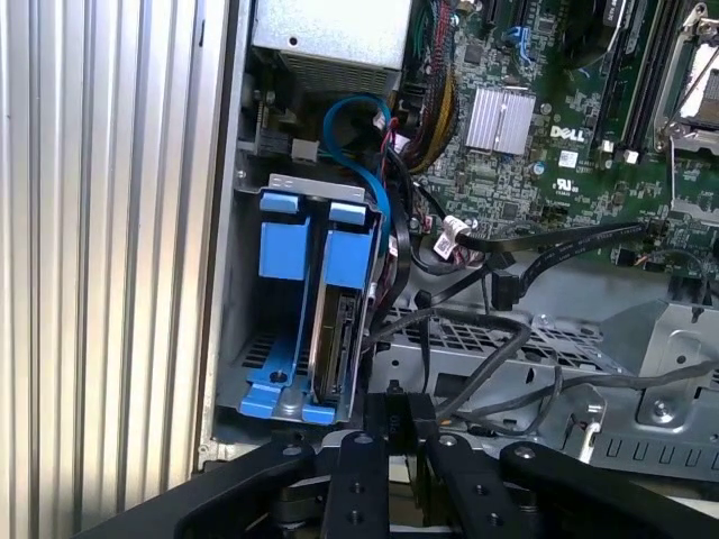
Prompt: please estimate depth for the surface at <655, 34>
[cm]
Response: Approximately 29.8 cm.

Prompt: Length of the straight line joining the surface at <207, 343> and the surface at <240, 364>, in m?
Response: The distance is about 0.067 m.

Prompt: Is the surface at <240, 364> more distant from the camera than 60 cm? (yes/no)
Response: no

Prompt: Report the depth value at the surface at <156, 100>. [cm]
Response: I'd say 33.7 cm.

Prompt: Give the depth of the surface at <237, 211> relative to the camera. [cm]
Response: About 20.7 cm.

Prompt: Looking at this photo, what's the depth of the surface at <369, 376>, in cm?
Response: Around 28.5 cm.

